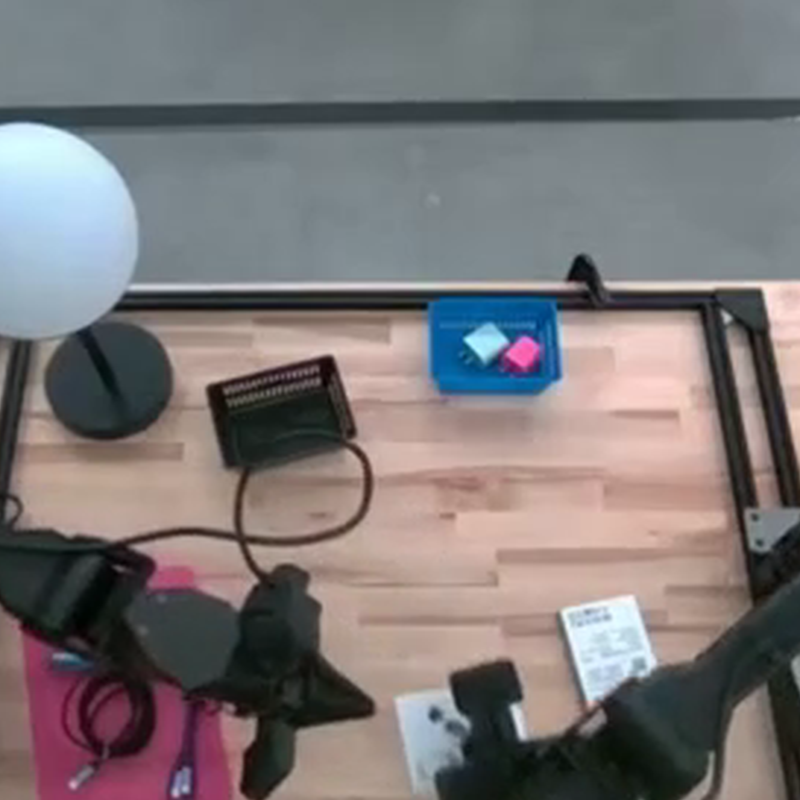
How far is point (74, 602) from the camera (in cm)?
64.0
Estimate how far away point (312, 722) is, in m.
0.712
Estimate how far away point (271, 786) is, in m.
0.630
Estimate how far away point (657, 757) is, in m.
0.612
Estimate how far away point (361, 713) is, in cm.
72.2
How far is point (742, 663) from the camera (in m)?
0.619
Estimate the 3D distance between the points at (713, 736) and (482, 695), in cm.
19.9
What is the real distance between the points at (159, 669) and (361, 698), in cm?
20.1
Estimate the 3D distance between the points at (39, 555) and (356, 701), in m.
0.261
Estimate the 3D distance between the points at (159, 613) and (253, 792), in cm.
14.9
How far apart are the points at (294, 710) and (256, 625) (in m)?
0.070
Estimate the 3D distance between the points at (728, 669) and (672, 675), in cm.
3.6
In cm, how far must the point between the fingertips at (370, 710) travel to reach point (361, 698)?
1.5
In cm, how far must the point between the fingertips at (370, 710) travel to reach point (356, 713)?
1.5
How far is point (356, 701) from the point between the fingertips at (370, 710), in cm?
2.0
